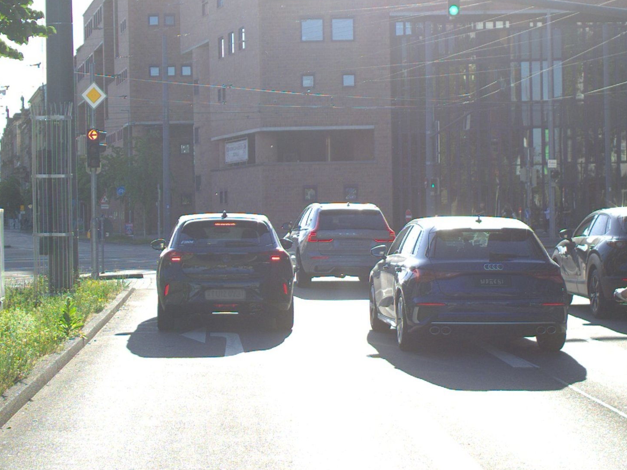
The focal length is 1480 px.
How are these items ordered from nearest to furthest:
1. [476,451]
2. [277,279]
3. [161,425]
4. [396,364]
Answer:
[476,451]
[161,425]
[396,364]
[277,279]

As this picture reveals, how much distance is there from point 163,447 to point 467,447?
196 cm

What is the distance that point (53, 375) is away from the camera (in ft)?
40.8

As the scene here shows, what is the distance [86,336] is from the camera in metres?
16.0

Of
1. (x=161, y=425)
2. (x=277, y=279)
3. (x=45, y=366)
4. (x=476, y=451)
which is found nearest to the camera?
(x=476, y=451)

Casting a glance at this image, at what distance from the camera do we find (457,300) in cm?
1487

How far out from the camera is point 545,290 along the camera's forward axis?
15.0m

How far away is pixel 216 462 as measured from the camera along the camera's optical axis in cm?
893

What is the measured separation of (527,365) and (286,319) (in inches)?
181

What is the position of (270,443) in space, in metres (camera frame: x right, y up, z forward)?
(-0.28, -1.35, 9.68)

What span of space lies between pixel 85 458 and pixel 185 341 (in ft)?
25.6

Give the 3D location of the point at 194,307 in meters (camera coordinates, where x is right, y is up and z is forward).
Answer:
(-1.44, -0.87, 17.88)

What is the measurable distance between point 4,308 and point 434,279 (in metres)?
5.00

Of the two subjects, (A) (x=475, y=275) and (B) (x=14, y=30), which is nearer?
(B) (x=14, y=30)

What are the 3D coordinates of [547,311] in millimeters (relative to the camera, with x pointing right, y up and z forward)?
(2361, -766, 14959)

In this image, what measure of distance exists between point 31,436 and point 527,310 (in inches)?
256

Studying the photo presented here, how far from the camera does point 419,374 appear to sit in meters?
13.6

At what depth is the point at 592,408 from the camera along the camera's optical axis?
37.3 feet

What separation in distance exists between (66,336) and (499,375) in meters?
4.64

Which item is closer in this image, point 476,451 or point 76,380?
point 476,451

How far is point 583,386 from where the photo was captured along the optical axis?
12.8m

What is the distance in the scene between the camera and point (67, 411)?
10999 millimetres

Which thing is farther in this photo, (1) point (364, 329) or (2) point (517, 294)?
(1) point (364, 329)
